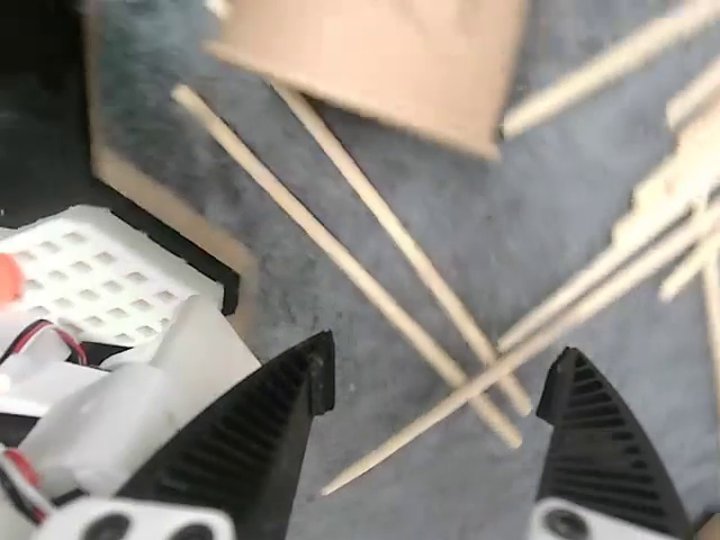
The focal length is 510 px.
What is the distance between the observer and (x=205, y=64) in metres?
0.16

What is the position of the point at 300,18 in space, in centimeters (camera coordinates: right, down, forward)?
(-1.2, -5.3, 10.9)

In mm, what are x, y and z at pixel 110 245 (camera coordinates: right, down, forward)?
(-81, -6, 169)

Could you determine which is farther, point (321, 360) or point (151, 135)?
point (151, 135)

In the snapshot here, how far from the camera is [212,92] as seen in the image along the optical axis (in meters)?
0.17

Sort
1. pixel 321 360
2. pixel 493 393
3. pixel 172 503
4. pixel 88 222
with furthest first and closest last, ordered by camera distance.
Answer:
pixel 493 393 → pixel 88 222 → pixel 321 360 → pixel 172 503

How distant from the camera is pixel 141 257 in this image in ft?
0.57

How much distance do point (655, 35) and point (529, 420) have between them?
0.17 meters

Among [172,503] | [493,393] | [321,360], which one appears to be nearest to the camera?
[172,503]

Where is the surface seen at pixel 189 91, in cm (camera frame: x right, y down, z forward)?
(-5.3, -5.6, 16.5)

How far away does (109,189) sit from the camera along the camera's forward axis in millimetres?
173

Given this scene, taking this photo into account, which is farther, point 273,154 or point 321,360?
point 273,154

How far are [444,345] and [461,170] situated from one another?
0.07 m

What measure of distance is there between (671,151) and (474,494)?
0.18 metres

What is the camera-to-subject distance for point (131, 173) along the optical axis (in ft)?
0.57

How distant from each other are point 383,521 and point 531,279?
0.14m

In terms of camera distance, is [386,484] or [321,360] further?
[386,484]

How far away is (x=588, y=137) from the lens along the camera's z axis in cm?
18.6

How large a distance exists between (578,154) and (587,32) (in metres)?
0.04

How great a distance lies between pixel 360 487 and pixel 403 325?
0.09 m

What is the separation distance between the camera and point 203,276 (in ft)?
0.61

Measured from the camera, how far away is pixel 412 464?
0.793 feet

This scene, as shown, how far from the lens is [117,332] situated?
18.9 centimetres
